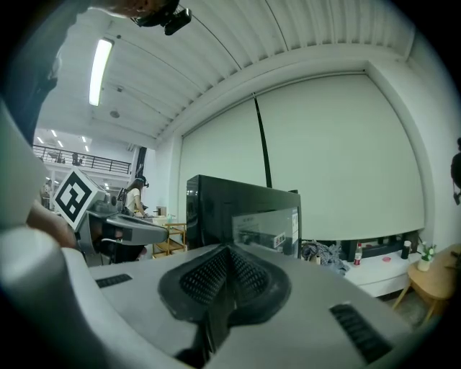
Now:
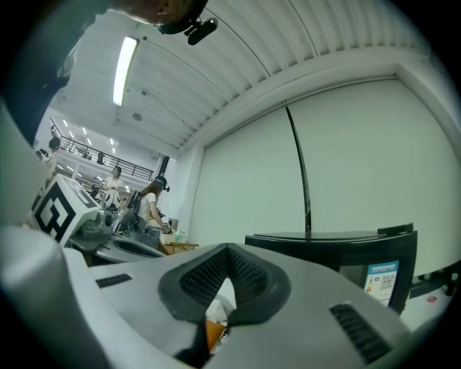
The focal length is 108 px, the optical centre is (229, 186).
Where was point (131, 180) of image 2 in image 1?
[109, 176]
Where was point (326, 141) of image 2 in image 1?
[285, 131]
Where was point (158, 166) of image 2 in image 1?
[135, 157]
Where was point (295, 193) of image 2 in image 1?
[259, 174]
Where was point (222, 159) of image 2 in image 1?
[200, 148]
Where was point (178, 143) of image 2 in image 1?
[156, 134]
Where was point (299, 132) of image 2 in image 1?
[264, 124]
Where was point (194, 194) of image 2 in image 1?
[177, 181]
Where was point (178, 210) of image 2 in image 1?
[164, 198]
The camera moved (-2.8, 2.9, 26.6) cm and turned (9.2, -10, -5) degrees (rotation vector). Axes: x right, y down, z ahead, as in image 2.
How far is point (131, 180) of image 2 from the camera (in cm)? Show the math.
In image 1: (109, 176)
Lens distortion: too large to triangulate
Depth ≈ 513.2 cm
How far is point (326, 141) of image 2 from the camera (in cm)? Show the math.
In image 1: (285, 131)
Lens distortion: too large to triangulate
Depth ≈ 75.9 cm
